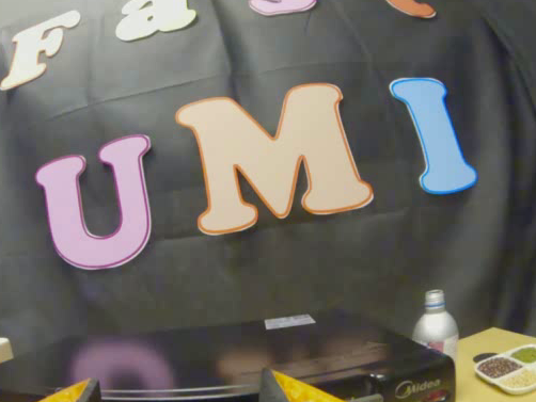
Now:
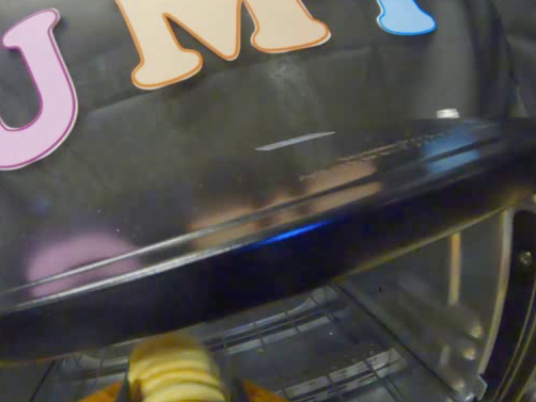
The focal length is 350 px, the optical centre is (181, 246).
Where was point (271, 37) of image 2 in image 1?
[319, 199]
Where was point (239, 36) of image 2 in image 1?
[293, 195]
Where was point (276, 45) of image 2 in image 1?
[322, 207]
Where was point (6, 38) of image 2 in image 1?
[103, 153]
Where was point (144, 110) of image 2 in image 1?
[202, 249]
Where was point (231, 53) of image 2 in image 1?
[282, 212]
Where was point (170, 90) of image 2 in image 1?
[226, 237]
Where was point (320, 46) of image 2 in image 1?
[362, 208]
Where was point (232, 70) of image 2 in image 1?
[281, 226]
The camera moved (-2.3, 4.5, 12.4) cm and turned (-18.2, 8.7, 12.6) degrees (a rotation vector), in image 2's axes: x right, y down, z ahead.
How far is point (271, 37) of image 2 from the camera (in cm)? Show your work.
Same point in image 1: (319, 199)
Lens distortion: too large to triangulate
Depth ≈ 45.2 cm
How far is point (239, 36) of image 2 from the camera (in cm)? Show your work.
Same point in image 1: (293, 195)
Lens distortion: too large to triangulate
Depth ≈ 45.5 cm
